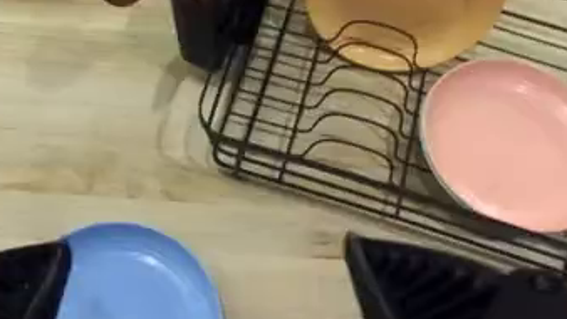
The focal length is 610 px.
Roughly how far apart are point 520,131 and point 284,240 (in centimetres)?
25.1

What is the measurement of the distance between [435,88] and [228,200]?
0.711 feet

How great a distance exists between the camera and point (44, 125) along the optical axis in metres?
0.560

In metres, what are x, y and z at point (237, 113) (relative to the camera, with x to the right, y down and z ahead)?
(-0.046, -0.045, 0.604)

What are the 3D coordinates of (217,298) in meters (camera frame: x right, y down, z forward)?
(-0.055, 0.114, 0.497)

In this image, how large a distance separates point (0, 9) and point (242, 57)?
0.833 feet

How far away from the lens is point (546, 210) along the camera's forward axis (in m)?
0.578

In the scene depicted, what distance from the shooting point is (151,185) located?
0.554 m

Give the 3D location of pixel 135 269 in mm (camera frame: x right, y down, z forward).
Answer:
(-128, 95, 513)

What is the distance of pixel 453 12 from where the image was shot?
0.609 meters

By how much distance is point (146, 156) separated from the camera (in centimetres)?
56.6

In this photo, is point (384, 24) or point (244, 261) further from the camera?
point (384, 24)

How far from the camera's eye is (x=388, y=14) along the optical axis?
24.37 inches

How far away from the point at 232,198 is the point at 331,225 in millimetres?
94

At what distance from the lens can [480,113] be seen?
0.621 metres

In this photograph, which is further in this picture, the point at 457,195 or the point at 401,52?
the point at 401,52

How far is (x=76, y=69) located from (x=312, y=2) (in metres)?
0.241

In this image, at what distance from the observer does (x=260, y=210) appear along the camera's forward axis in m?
0.564

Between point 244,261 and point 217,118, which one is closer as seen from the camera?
point 244,261

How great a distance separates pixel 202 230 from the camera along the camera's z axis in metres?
0.545

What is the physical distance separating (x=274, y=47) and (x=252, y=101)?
69 mm
